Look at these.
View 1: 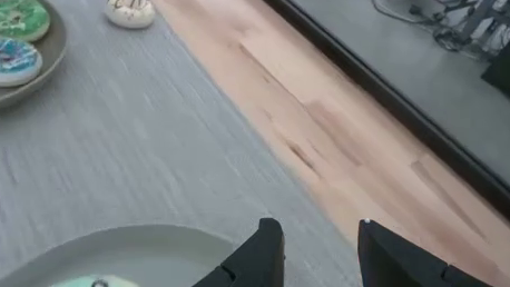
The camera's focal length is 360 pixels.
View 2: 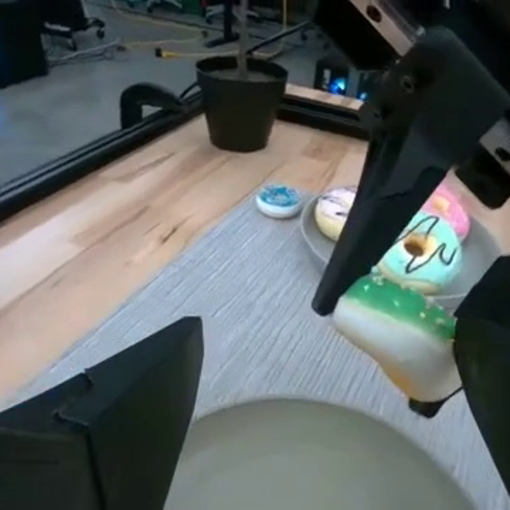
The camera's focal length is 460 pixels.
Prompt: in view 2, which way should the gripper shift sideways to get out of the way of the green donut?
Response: Left

